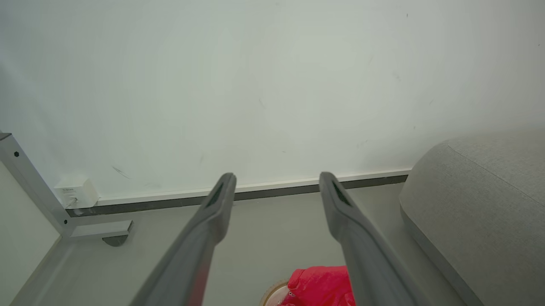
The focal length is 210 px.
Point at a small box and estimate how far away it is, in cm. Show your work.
Pixel: (76, 191)
Opposite edges: (69, 177), (84, 207)
Size in pixels = √((84 - 69)² + (207 - 177)²) = 34 px
Actual size ≈ 11.0 cm
Distance = focal length · actual size / size in pixels = 210 · 11.0 / 34 = 67.9 cm
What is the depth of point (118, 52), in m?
0.509
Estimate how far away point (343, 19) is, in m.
0.544
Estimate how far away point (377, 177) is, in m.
0.856
